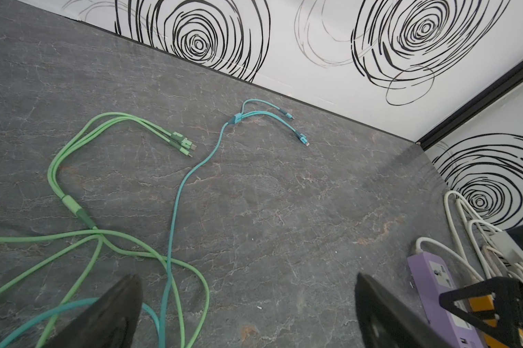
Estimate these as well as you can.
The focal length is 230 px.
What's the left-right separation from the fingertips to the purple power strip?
Right: 288 mm
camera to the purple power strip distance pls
355 mm
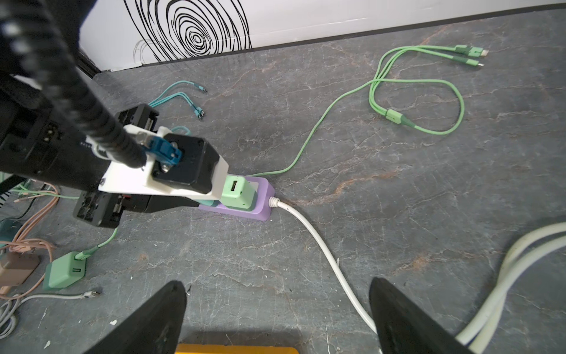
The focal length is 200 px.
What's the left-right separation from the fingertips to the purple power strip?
Left: 18 mm
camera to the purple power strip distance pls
254 mm
